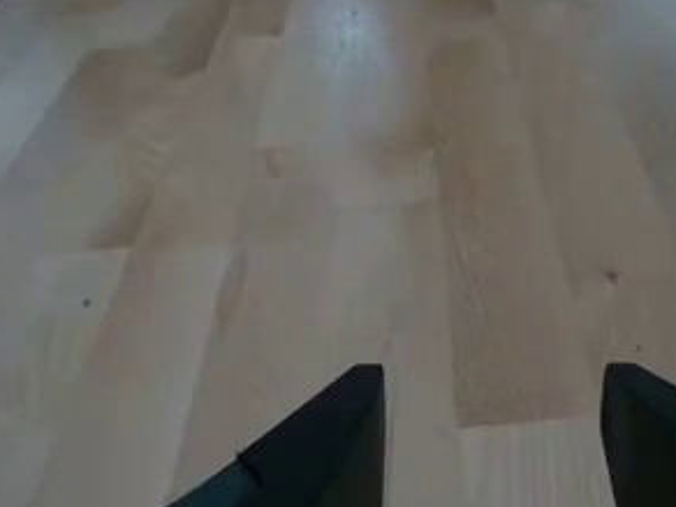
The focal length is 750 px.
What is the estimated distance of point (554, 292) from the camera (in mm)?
261

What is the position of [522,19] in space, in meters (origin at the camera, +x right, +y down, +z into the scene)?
(0.109, -0.138, 0.437)

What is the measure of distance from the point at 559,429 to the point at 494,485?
0.088 feet

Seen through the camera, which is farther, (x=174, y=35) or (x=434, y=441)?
(x=174, y=35)

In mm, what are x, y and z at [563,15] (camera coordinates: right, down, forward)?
(133, -140, 431)

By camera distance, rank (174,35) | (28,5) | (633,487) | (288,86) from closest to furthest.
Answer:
(633,487) < (288,86) < (174,35) < (28,5)

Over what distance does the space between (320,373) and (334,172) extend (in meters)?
0.120

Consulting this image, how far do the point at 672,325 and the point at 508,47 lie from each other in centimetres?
22.1

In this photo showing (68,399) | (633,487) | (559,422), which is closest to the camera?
(633,487)

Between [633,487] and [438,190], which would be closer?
[633,487]

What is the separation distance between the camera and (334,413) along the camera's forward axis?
8.7 centimetres

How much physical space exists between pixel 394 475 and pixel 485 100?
21.6cm

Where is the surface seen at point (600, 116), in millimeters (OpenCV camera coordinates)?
(123, -64, 341)

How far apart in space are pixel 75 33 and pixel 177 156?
21.0 centimetres

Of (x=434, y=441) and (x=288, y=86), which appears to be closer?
(x=434, y=441)

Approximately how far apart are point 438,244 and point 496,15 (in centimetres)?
21.5

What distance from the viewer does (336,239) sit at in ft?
1.004

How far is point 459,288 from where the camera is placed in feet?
0.889

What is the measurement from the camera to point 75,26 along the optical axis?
0.549m

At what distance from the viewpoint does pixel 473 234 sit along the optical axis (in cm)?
29.3

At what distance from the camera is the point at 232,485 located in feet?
0.230

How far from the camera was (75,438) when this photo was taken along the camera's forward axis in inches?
9.93

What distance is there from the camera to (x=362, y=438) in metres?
0.083
